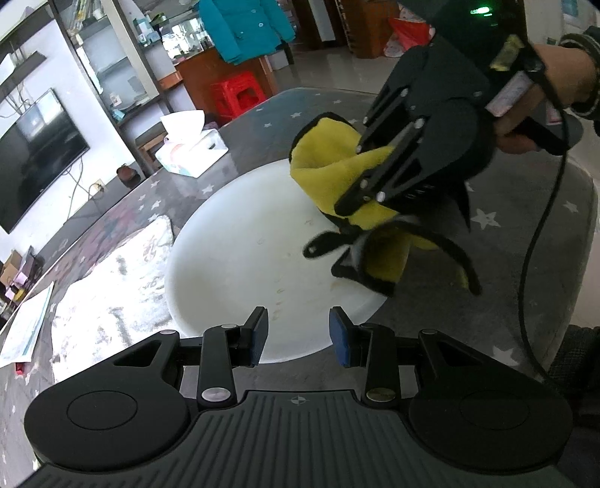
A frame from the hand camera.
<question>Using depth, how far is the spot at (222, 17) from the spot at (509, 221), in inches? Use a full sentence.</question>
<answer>The spot at (222, 17) and the spot at (509, 221) are 66.1in apart.</answer>
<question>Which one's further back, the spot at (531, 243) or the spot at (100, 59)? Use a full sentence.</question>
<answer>Of the spot at (531, 243) and the spot at (100, 59), the more remote from the camera is the spot at (100, 59).</answer>
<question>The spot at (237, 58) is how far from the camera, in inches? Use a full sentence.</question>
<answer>The z-distance from the camera to the spot at (237, 58) is 54.5in.</answer>
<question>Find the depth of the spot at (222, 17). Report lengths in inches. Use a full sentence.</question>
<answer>The camera is separated from the spot at (222, 17) by 44.9in.</answer>
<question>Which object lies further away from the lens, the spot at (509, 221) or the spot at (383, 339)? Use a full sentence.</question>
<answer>When the spot at (509, 221) and the spot at (383, 339) are compared by camera distance, the farther is the spot at (509, 221).</answer>
